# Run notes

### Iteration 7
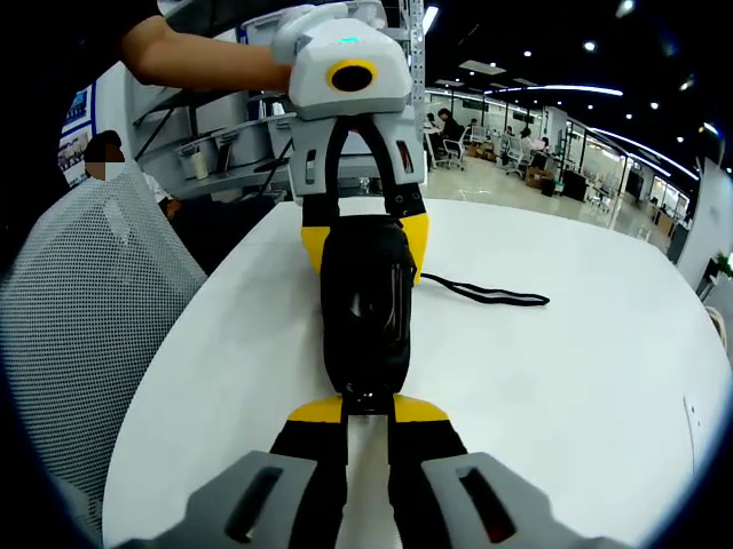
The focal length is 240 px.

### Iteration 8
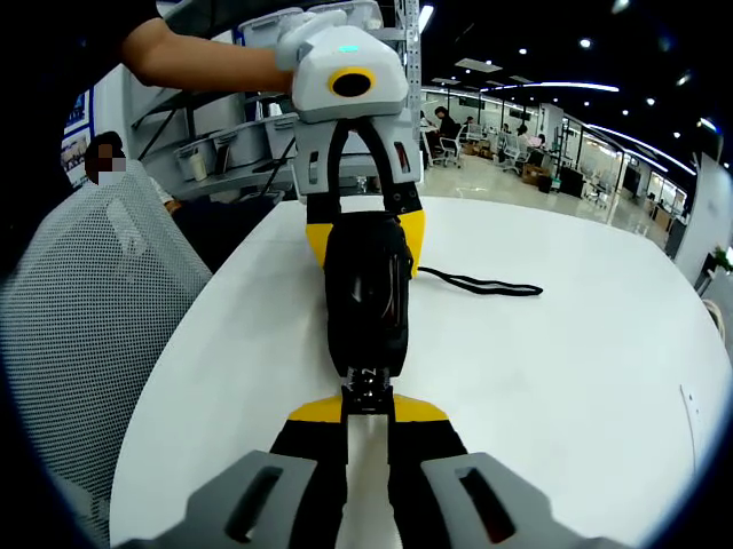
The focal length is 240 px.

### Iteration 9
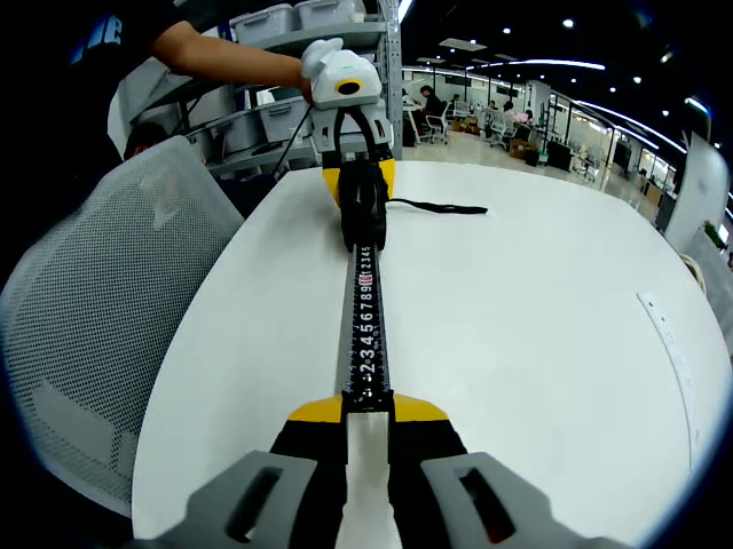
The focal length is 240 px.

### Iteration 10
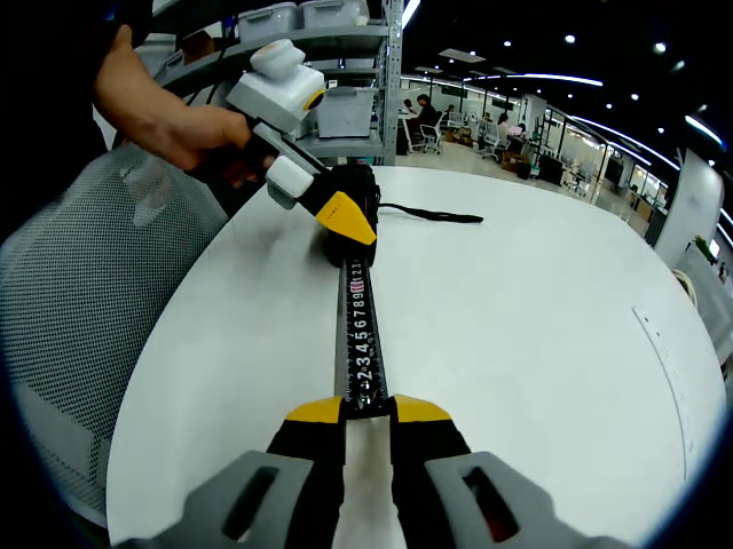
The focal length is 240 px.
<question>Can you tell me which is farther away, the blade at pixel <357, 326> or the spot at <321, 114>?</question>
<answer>The spot at <321, 114></answer>
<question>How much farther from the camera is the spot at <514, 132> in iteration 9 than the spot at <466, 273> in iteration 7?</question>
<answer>325.3 centimetres</answer>
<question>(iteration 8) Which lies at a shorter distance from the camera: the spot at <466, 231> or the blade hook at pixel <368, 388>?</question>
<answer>The blade hook at pixel <368, 388></answer>
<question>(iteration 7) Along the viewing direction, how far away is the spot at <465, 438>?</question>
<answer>11.3 centimetres</answer>
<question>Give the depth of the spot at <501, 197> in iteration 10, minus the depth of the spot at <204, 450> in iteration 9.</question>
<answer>30.8 centimetres</answer>
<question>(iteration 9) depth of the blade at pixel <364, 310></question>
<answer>16.9 centimetres</answer>
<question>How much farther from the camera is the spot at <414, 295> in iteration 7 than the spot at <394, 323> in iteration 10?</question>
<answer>3.2 centimetres</answer>
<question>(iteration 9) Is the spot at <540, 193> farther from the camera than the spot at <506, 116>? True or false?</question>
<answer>False</answer>
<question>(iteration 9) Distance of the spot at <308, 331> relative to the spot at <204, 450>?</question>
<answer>13.0 centimetres</answer>
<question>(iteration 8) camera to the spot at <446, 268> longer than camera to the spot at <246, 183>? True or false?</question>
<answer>False</answer>
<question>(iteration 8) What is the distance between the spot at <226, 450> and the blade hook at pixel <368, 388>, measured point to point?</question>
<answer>10.4 centimetres</answer>
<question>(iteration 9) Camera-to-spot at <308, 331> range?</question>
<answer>18.6 centimetres</answer>
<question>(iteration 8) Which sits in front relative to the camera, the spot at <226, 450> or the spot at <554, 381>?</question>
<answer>The spot at <226, 450></answer>
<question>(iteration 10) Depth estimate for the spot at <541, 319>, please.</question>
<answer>18.4 centimetres</answer>
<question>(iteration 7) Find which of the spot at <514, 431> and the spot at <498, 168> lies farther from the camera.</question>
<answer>The spot at <498, 168></answer>
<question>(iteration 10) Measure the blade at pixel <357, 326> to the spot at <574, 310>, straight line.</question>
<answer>23.0 centimetres</answer>
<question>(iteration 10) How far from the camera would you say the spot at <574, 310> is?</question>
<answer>19.1 centimetres</answer>
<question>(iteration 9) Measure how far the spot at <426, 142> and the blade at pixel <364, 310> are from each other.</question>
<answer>462.9 centimetres</answer>
